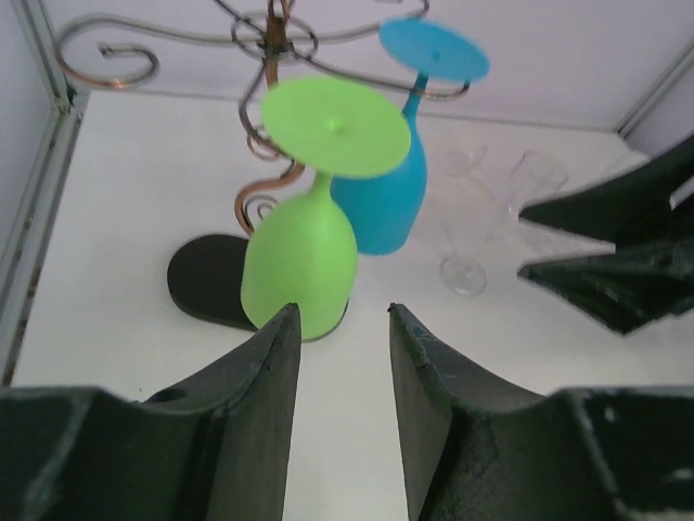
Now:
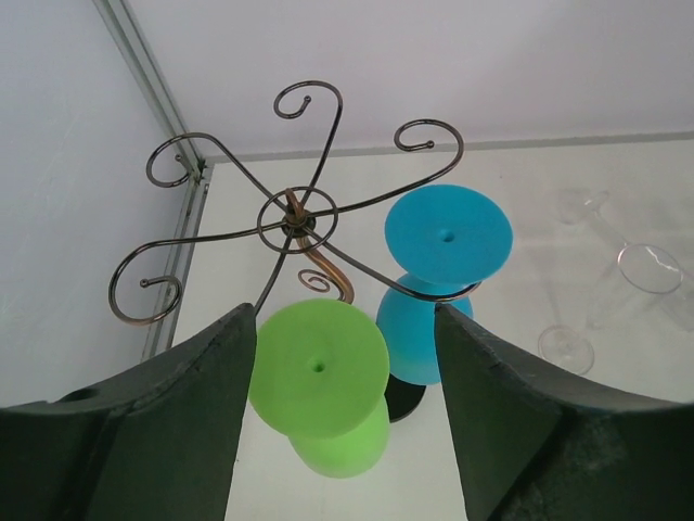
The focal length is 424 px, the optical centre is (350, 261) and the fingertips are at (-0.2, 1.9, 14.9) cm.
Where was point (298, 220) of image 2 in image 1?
[280, 36]
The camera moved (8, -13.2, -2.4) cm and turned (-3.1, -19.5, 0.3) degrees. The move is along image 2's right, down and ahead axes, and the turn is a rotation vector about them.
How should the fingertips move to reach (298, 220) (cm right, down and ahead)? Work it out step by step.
Match in image 1: (280, 36)
Lens distortion: small
Without the rotation = (280, 36) rotated by (3.1, 19.5, -0.3) degrees = (425, 5)
Shift in y = 5 - 220 = -215 px
Pixels from centre = 5 - 261 = -256 px
Depth = (focal length * move down - pixels from centre * move ahead) / shift = (424 * (-13.2) - (-256) * (-2.4)) / (-215) = (-5596.8 - 614.4) / (-215) = -6211.2 / (-215) = 28.9 cm
Right of the camera = (x - centre x) * depth / focal length = (298 - 350) * 28.9 / 424 = -3.5 cm
Down from the camera = (y - centre y) * depth / focal length = (220 - 261) * 28.9 / 424 = -2.8 cm
From the fingertips = (right, down, depth) - fingertips = (-3.5, -2.8, 28.9) - (-0.2, 1.9, 14.9) = (-3.3, -4.7, 14.0) cm
If I closed now, would that point be between the fingertips? no
